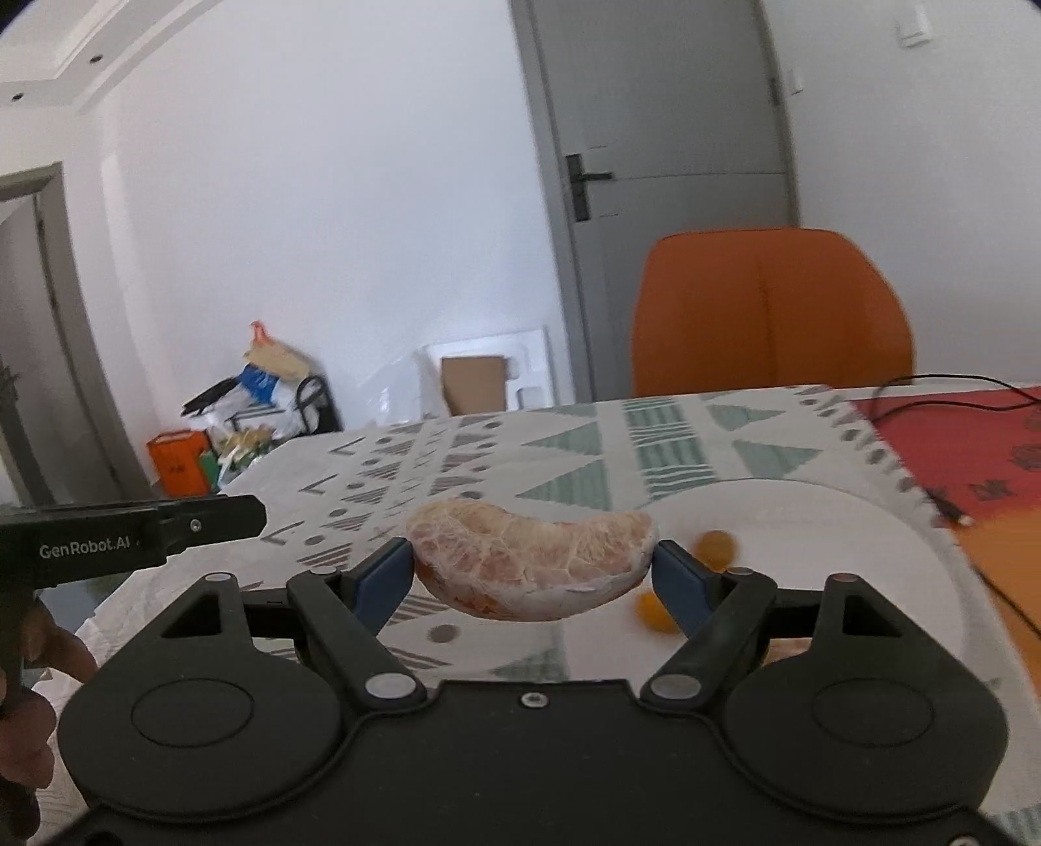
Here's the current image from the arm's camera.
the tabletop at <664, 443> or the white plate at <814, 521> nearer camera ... the white plate
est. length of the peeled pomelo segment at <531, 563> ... 6.5 centimetres
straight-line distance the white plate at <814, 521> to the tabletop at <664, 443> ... 17.4 centimetres
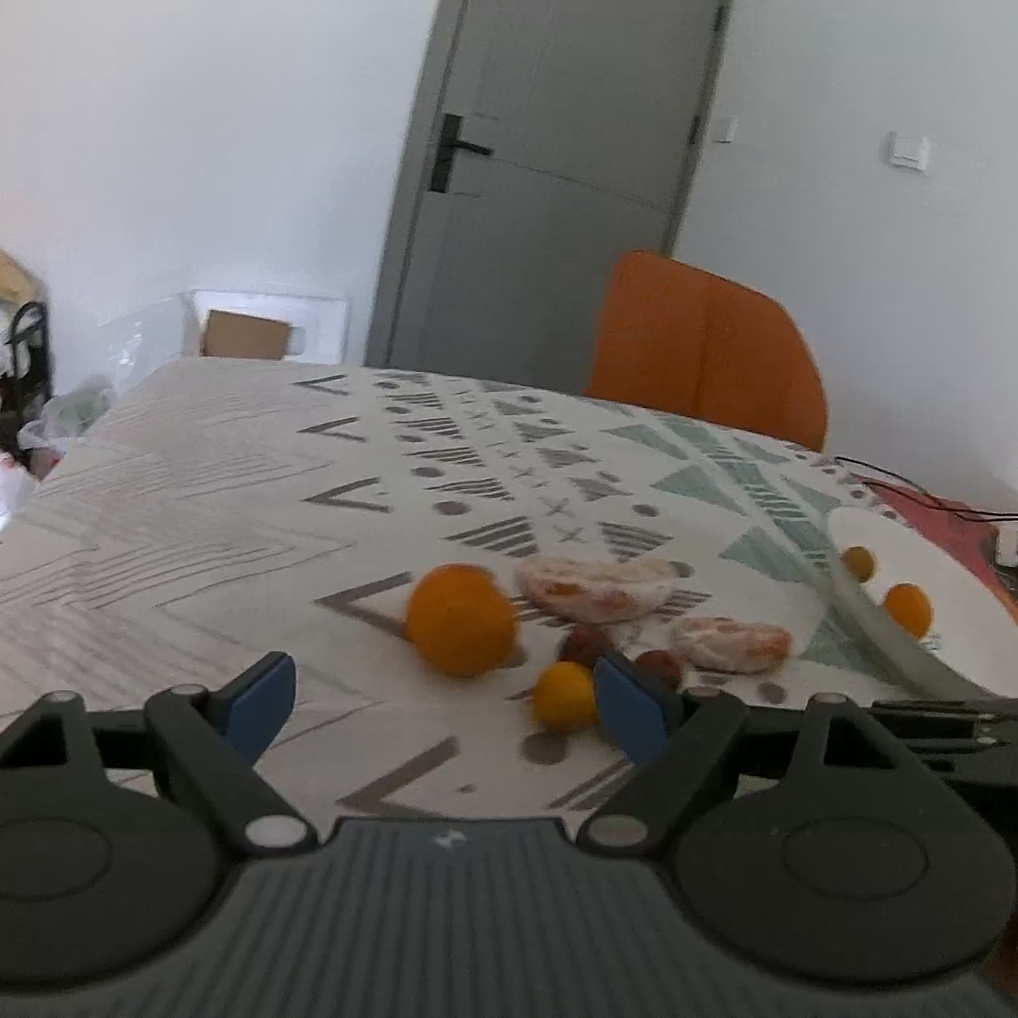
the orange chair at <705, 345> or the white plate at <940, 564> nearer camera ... the white plate
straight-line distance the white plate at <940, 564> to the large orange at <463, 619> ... 40.8 centimetres
